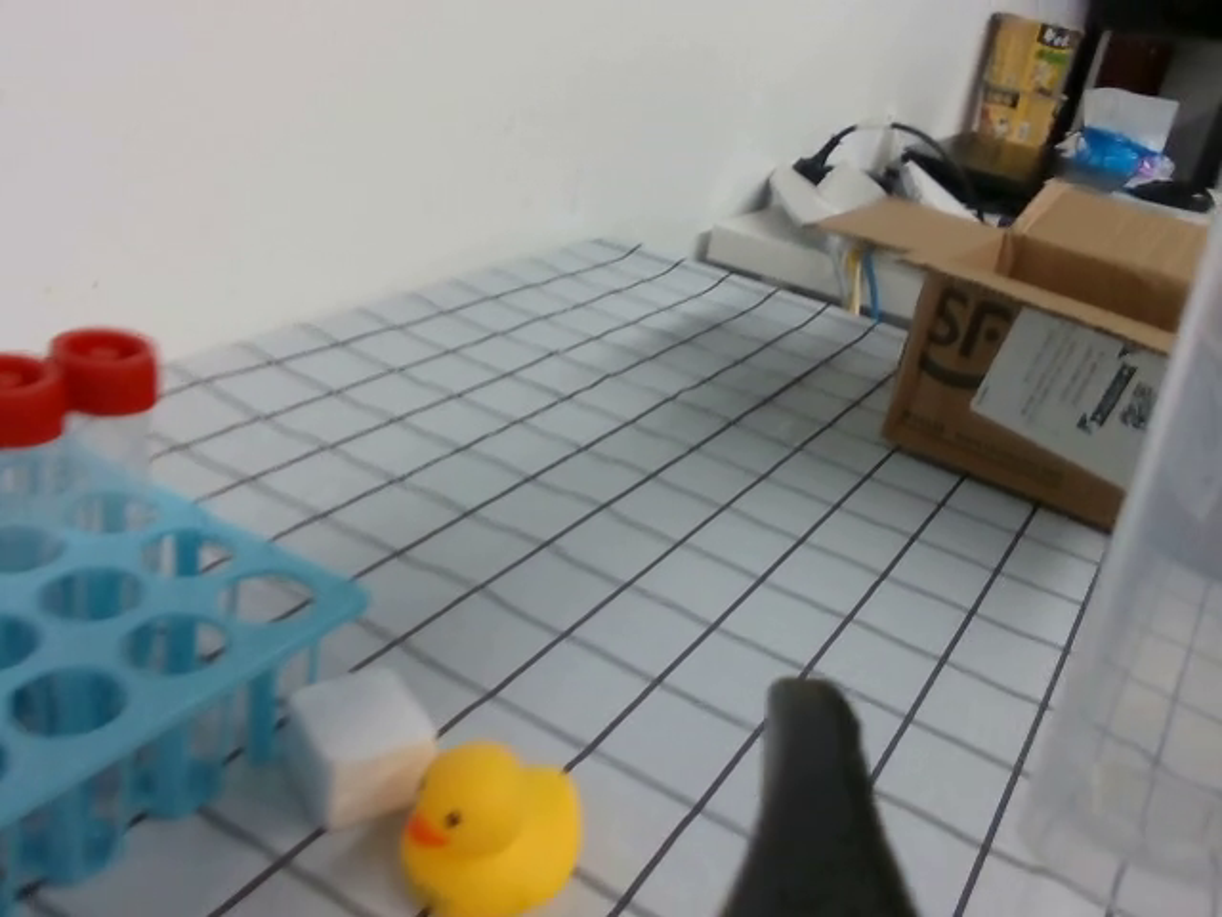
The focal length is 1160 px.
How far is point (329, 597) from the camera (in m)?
0.334
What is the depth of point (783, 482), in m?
0.586
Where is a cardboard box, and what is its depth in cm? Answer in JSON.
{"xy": [1041, 337], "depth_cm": 58.0}
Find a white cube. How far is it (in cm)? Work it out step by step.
Location: (359, 744)
Endpoints: (283, 771), (432, 722)
Size in the image = sqrt((432 - 283)^2 + (771 - 722)^2) = 157 px
True size: about 4.6 cm
Distance from the camera = focal length * true size / size in the image = 1160 * 4.6 / 157 = 34.0 cm
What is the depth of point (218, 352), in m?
0.605
